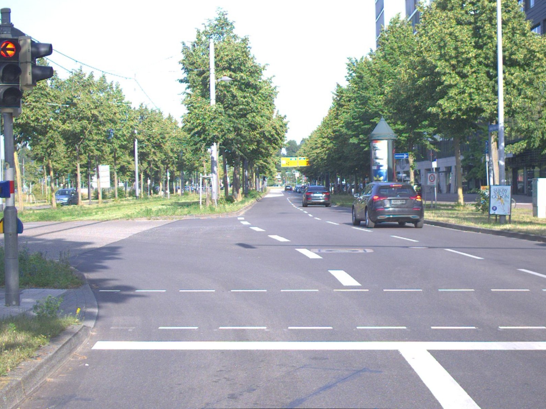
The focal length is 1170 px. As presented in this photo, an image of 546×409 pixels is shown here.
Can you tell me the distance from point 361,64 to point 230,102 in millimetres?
12473

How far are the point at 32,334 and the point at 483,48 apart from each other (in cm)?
3652

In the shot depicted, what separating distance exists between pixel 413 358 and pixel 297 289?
6330 mm

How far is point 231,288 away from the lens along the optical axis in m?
16.5

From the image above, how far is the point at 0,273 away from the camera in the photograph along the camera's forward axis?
16.5 meters

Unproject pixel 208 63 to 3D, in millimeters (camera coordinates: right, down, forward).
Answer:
(-3579, -7782, 64912)

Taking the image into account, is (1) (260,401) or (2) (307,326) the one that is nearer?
(1) (260,401)

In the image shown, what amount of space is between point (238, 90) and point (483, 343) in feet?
181

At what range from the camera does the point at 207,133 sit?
56411 mm

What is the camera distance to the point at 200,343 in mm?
11036

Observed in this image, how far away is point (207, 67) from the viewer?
65297 mm

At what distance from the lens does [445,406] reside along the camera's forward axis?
26.0ft

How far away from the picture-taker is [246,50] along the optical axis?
6534 cm

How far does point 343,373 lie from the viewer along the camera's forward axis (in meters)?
9.16

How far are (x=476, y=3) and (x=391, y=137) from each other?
26.0 metres

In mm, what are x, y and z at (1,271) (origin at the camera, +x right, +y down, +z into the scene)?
(-3824, 933, 16522)

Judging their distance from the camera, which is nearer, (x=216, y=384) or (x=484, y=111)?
(x=216, y=384)

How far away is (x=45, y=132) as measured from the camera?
6703 cm

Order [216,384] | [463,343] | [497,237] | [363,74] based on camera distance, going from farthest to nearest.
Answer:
[363,74]
[497,237]
[463,343]
[216,384]

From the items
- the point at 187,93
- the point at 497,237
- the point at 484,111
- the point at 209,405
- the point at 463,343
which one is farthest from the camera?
the point at 187,93

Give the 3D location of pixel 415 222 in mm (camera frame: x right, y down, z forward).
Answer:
(4371, 543, 35775)

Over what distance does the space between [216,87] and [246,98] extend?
2.37 metres
